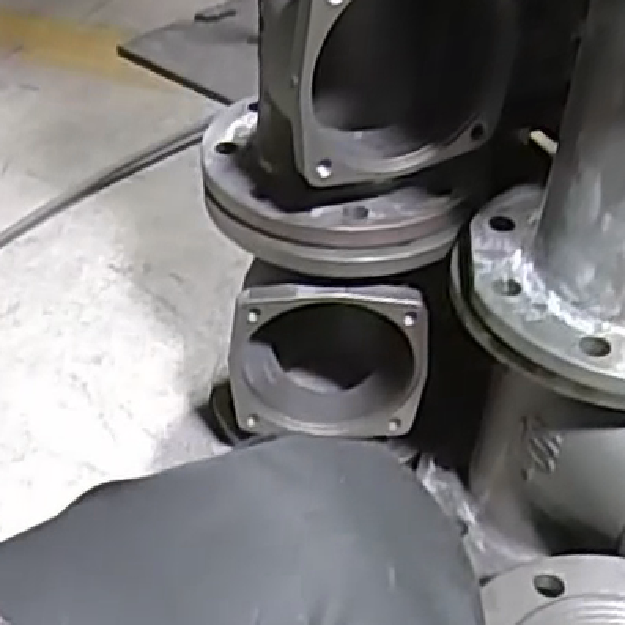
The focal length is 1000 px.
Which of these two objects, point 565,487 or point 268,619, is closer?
point 268,619

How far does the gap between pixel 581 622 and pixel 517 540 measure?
142 mm

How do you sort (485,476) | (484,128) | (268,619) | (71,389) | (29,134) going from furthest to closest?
1. (29,134)
2. (71,389)
3. (485,476)
4. (484,128)
5. (268,619)

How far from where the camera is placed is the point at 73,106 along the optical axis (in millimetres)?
1311

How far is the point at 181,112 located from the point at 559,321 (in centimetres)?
77.3

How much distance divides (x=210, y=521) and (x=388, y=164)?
0.426 m

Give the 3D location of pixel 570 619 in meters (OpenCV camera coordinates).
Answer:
(0.158, 0.189, 0.629)

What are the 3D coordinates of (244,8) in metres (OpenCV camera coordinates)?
(-0.097, -0.429, 1.415)

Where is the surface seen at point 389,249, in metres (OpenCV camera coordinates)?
(0.052, -0.043, 0.693)

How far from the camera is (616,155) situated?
1.823 ft

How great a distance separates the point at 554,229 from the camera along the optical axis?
0.623 m

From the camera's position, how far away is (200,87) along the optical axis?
128.8 centimetres

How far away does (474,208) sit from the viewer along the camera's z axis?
708 millimetres

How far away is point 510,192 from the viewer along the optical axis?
2.302ft

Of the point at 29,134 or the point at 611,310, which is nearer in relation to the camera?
the point at 611,310

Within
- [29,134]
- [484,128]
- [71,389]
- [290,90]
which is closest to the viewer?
[290,90]

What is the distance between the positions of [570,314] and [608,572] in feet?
0.572

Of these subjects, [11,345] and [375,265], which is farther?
[11,345]

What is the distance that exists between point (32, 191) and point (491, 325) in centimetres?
68.9

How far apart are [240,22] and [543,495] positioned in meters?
0.912

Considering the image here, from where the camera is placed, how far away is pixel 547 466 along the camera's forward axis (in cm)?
69.9

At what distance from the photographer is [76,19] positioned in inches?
58.83

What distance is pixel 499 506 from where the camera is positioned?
0.772 meters
